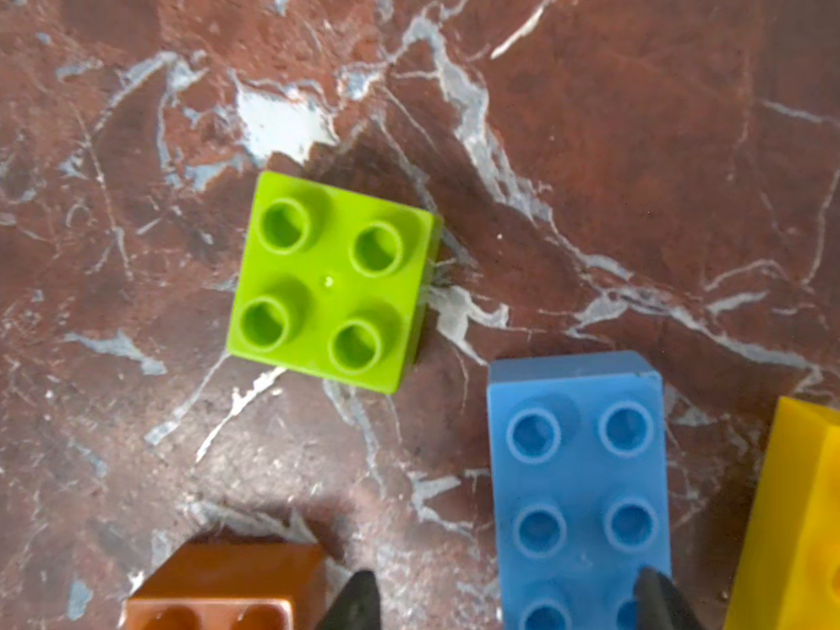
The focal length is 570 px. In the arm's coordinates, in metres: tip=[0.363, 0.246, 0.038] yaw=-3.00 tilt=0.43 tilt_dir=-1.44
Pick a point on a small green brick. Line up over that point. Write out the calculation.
Small green brick: pixel (340, 250)
Going straight down, the gripper lands at: (509, 564)
Gap right in the picture ≈ -0.031 m
Gap up in the picture ≈ 0.053 m
Picture right, in the arm's axes = (cos(yaw), sin(yaw)) = (cos(-3.00), sin(-3.00)) = (-0.990, -0.141)
Picture up, in the arm's axes = (-sin(yaw), cos(yaw)) = (0.141, -0.990)
Move = gap right × picture right + gap up × picture up = -0.031 × (-0.990, -0.141) + 0.053 × (0.141, -0.990) = (0.038, -0.048) m
Goal = tip + move = (0.363, 0.246) + (0.038, -0.048) = (0.401, 0.198) m
Distance to move = √(0.038² + (-0.048)²) = 0.061 m
Already lined up (within 0.02 m)? 0.061 ≥ 0.02, so no
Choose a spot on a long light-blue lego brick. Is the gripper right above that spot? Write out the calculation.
Long light-blue lego brick: pixel (576, 408)
Going straight down, the gripper lands at: (509, 564)
Gap right in the picture ≈ 0.012 m
Gap up in the picture ≈ 0.027 m
Picture right, in the arm's axes = (cos(yaw), sin(yaw)) = (cos(-3.00), sin(-3.00)) = (-0.990, -0.141)
Picture up, in the arm's axes = (-sin(yaw), cos(yaw)) = (0.141, -0.990)
Move = gap right × picture right + gap up × picture up = 0.012 × (-0.990, -0.141) + 0.027 × (0.141, -0.990) = (-0.008, -0.028) m
Goal = tip + move = (0.363, 0.246) + (-0.008, -0.028) = (0.355, 0.218) m
Distance to move = √((-0.008)² + (-0.028)²) = 0.029 m
Lined up (within 0.02 m)? 0.029 ≥ 0.02, so no
